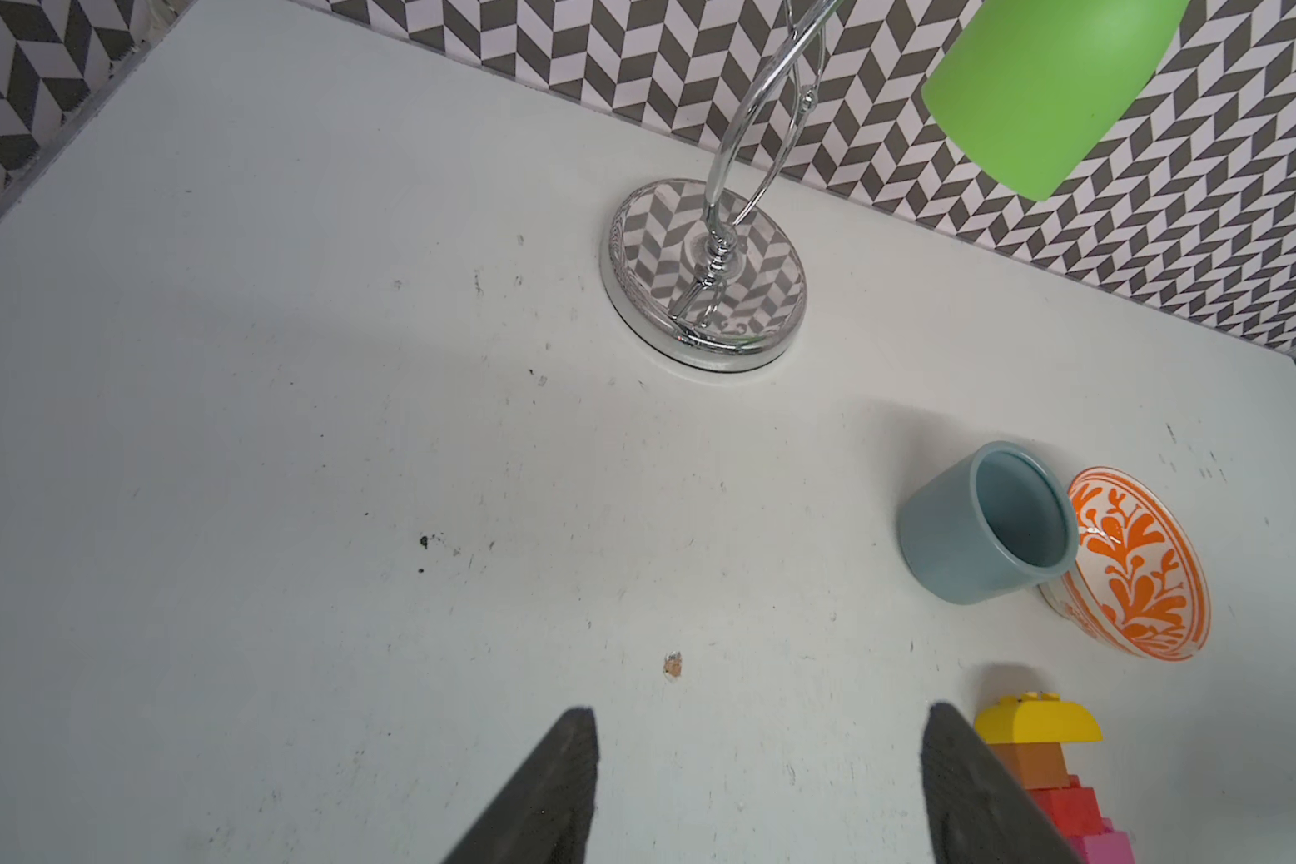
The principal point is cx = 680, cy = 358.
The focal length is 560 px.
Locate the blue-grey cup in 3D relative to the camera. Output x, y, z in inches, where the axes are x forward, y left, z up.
(12.4, -5.0, -2.8)

